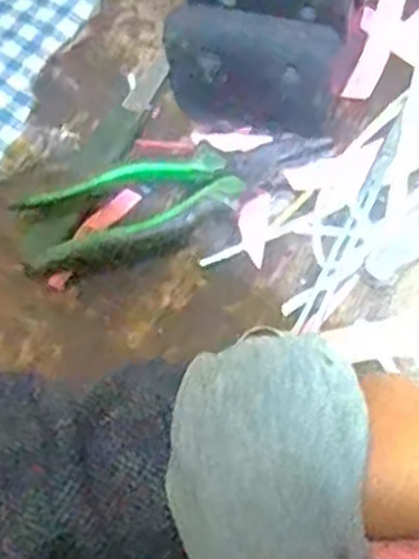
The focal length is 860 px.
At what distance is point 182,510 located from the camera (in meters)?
0.278

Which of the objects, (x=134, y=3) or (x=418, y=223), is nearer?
(x=418, y=223)

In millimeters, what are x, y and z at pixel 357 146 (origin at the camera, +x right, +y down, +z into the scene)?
(94, -85, 547)

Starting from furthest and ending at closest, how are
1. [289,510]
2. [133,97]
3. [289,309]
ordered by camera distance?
[133,97], [289,309], [289,510]

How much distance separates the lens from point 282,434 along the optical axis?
0.923 ft

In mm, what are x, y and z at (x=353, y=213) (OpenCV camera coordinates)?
(88, -41, 524)

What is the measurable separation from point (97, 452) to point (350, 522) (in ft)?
0.288

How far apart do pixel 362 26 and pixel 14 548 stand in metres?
0.441

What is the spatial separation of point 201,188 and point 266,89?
0.233 ft

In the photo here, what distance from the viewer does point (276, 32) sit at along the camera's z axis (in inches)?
20.00

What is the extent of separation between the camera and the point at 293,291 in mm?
513

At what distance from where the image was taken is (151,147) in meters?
0.563

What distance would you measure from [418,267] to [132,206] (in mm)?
182

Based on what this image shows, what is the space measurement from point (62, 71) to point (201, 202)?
151 millimetres

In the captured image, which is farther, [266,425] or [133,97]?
[133,97]

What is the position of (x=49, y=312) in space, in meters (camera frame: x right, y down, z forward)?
(-0.095, 0.020, 0.533)

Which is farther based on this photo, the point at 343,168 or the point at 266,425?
the point at 343,168

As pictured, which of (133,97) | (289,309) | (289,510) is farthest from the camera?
(133,97)

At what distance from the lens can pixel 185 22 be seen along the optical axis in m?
0.518

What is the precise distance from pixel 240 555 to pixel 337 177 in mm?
311

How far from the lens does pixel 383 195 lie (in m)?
0.527

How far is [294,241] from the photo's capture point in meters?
0.528

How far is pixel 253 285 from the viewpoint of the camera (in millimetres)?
519
